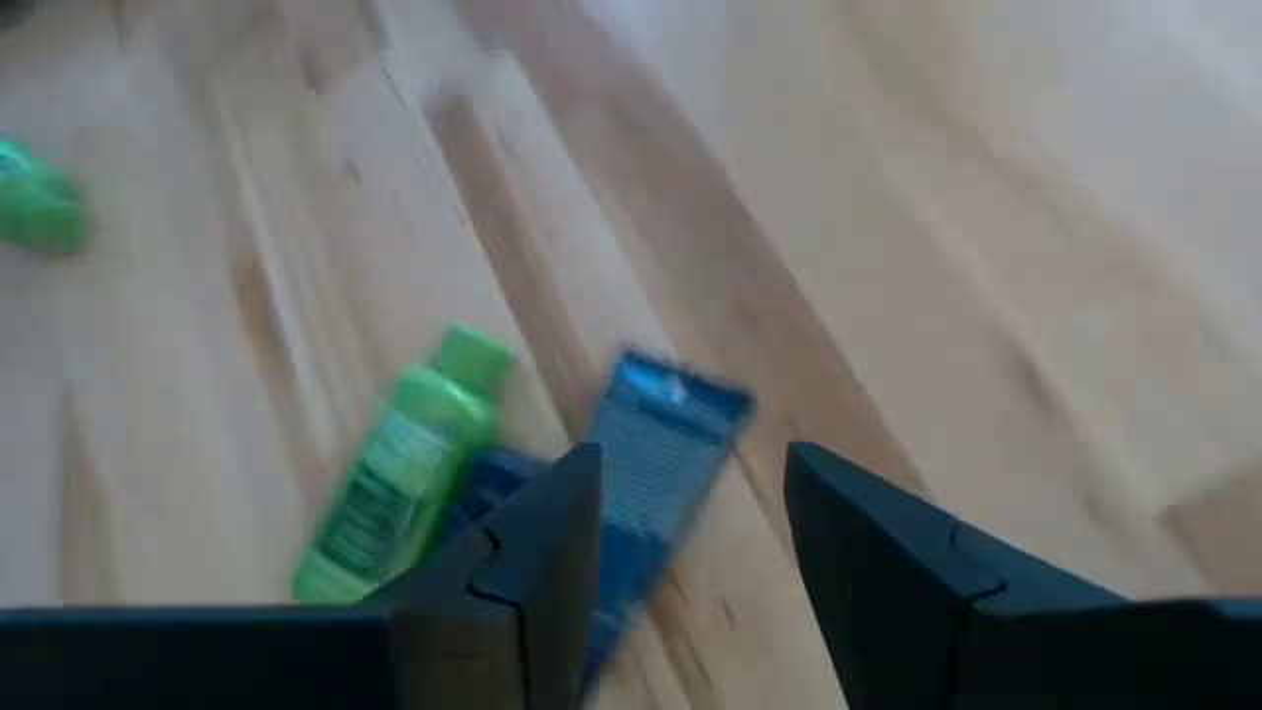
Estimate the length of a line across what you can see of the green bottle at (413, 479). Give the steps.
Physical size ≈ 3.4 cm
Opposite edges: (360, 449), (453, 502)
Apparent size = √((453 - 360)² + (502 - 449)²) = 107 px
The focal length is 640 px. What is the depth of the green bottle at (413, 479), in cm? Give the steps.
Distance = focal length × physical size / apparent size = 640 × 3.4 / 107 = 20.3 cm
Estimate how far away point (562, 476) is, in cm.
8.8
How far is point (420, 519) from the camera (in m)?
0.19
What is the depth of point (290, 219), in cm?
26.0
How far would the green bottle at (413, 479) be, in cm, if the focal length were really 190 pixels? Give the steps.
Distance = focal length × physical size / apparent size = 190 × 3.4 / 107 = 6.0 cm
